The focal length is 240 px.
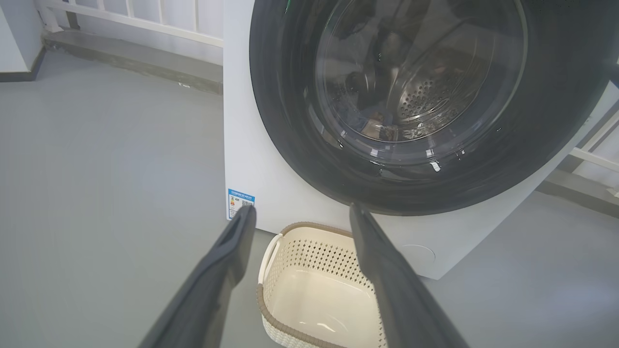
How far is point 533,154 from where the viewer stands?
12.92 inches

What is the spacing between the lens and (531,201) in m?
1.024

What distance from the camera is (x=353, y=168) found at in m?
0.419

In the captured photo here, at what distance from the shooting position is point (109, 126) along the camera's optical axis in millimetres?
795

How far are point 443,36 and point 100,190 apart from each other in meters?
0.853

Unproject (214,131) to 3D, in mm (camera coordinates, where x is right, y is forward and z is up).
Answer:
(-353, 879, 140)

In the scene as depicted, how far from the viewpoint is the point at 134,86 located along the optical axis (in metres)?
0.967

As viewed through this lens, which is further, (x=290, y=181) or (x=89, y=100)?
(x=89, y=100)

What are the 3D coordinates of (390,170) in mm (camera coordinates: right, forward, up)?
(145, 415, -4)

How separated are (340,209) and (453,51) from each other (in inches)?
13.65

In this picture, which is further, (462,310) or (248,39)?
(462,310)

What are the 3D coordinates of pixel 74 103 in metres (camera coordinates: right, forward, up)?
(-0.877, 0.835, 0.244)

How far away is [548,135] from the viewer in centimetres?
31.0

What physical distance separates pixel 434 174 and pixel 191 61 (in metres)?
1.167

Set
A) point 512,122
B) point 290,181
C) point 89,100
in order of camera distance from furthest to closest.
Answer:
1. point 89,100
2. point 290,181
3. point 512,122

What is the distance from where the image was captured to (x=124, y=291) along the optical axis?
17.85 inches

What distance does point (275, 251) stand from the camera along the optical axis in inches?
17.94

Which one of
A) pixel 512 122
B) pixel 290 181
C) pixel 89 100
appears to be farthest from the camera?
pixel 89 100

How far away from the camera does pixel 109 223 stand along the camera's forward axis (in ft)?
1.828

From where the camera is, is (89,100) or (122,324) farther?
(89,100)

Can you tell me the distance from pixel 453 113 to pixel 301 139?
10.35 inches

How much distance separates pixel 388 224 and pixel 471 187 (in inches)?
7.41

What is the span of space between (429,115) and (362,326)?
450 mm
